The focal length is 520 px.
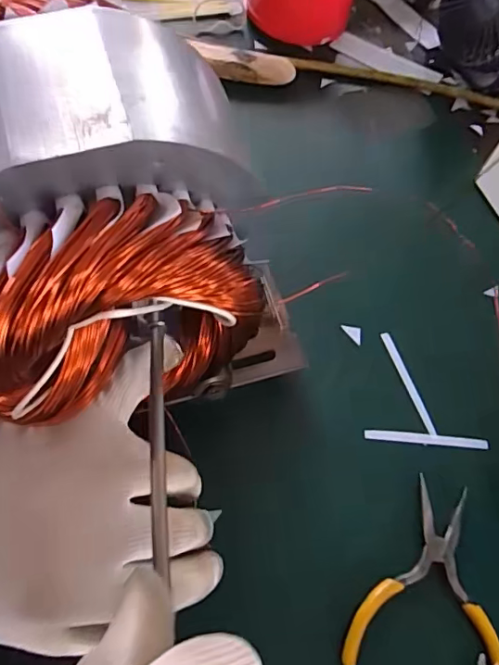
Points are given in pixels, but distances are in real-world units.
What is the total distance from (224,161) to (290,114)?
1.053 ft

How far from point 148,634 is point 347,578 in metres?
0.192

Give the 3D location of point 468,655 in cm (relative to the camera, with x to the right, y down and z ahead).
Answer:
(11.6, 17.3, 28.0)

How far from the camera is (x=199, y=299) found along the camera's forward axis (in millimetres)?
186

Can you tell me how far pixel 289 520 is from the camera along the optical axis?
0.333 m

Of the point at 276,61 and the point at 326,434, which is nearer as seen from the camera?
the point at 326,434

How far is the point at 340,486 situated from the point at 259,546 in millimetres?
65

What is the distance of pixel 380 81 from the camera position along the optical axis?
49.4 centimetres

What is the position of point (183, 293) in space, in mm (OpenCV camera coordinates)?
(-23, -13, 180)

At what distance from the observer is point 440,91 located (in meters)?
0.496

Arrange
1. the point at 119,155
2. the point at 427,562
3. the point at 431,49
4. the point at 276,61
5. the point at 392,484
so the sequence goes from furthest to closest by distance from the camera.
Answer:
the point at 431,49 → the point at 276,61 → the point at 392,484 → the point at 427,562 → the point at 119,155

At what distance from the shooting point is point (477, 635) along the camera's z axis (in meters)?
0.284

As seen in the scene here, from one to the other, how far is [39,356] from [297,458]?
21.9 centimetres

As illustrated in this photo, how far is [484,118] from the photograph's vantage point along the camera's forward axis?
1.615 ft

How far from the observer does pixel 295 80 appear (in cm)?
47.5

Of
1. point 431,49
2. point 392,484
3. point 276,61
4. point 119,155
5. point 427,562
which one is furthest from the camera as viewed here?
point 431,49

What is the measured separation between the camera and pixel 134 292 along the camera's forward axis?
0.568 ft

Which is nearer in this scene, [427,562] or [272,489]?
[427,562]

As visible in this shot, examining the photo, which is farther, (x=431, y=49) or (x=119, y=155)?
(x=431, y=49)

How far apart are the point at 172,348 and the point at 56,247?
0.095 meters

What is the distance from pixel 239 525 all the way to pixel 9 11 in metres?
0.520

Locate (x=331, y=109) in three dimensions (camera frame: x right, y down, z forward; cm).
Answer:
(7.5, -20.5, 48.2)

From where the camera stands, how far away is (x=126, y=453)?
228mm
